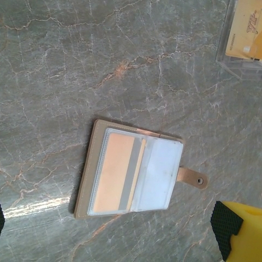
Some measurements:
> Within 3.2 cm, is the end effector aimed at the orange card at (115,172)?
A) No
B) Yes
A
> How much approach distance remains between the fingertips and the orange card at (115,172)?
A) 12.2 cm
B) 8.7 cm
A
